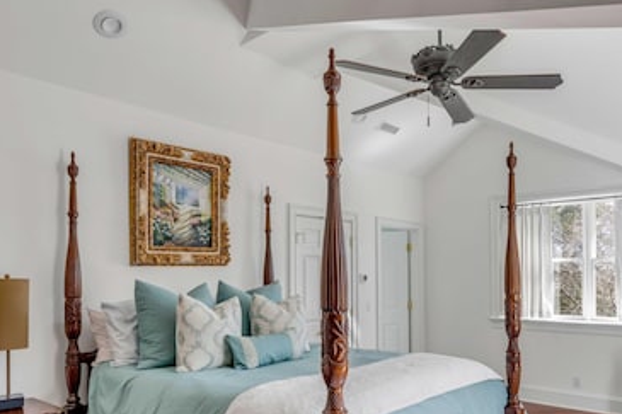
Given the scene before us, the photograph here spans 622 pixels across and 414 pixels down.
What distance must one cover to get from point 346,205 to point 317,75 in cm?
148

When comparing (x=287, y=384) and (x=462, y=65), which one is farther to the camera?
(x=462, y=65)

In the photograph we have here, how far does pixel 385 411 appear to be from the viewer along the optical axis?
194 cm

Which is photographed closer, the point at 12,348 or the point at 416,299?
the point at 12,348

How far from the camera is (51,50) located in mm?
3030

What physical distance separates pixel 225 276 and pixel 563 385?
11.5 ft

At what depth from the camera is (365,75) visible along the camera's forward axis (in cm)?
401

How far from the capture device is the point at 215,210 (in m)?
3.88

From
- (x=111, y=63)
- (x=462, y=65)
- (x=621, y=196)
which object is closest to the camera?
(x=462, y=65)

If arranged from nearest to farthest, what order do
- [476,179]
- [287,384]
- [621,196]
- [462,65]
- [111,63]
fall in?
[287,384] → [462,65] → [111,63] → [621,196] → [476,179]

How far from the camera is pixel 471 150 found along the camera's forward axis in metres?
5.69

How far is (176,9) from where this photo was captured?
3044mm

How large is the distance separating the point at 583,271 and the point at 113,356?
4265mm

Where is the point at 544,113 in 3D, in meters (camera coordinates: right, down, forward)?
(1.65, -0.65, 3.45)

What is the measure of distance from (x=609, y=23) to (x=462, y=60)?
1.03m

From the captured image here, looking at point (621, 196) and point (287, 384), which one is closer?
point (287, 384)

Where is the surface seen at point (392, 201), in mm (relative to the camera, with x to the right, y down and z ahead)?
(952, -43, 5656)

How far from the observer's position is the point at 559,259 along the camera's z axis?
4.90m

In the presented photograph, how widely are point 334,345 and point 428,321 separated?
14.8ft

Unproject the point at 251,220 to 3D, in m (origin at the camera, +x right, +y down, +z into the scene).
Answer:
(-0.46, 0.13, 4.18)

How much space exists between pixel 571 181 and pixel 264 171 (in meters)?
2.99

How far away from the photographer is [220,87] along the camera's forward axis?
12.1 ft

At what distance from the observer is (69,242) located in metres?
3.05
